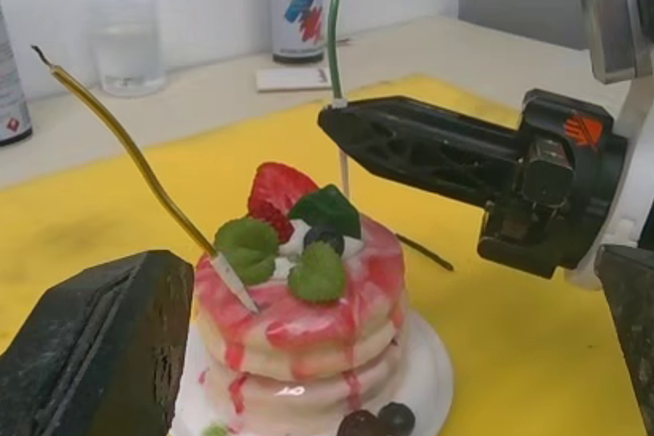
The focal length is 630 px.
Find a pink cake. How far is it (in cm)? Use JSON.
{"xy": [296, 365], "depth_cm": 21.8}
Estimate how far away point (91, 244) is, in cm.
37.3
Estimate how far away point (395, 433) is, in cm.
23.6
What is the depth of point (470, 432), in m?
0.255
